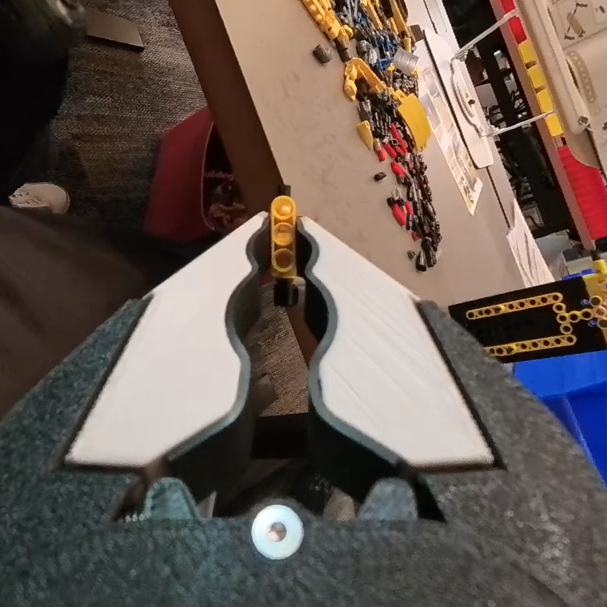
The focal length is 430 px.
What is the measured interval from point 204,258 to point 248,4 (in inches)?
8.91

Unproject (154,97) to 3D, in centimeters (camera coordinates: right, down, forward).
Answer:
(-42.5, -58.4, 114.0)

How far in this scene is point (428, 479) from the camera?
66 millimetres

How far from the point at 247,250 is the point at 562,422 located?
0.435m

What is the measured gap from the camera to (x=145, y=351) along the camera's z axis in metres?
0.083

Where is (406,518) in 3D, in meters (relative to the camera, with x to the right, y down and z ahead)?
(0.013, 0.028, 0.061)

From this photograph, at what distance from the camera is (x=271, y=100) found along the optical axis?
248mm

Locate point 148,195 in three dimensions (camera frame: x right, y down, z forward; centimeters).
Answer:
(-40.1, -28.2, 106.0)

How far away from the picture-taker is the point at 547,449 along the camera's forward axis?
0.230 feet

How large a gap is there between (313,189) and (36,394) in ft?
0.702

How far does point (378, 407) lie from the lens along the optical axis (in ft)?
0.245

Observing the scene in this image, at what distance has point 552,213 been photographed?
185.1 cm

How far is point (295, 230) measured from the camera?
0.133 m

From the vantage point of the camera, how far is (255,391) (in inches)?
40.65

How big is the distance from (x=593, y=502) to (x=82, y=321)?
0.886 feet

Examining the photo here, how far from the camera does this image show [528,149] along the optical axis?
1.812 meters
